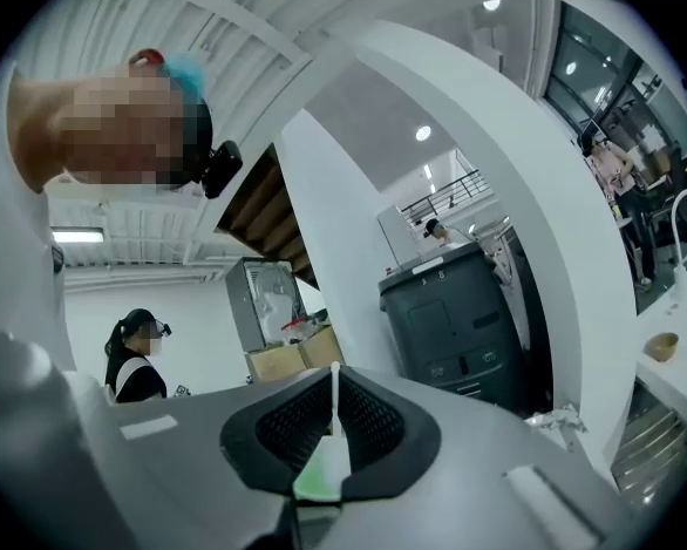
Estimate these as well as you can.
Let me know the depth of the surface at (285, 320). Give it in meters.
I'd say 1.534 m.
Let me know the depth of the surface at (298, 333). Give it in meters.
I'd say 1.156 m.
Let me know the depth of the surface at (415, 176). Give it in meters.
I'd say 5.115 m.
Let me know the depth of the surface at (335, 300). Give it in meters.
I'd say 0.848 m.
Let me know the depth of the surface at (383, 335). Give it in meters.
I'd say 1.052 m.
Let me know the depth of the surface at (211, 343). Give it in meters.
I'd say 2.396 m.
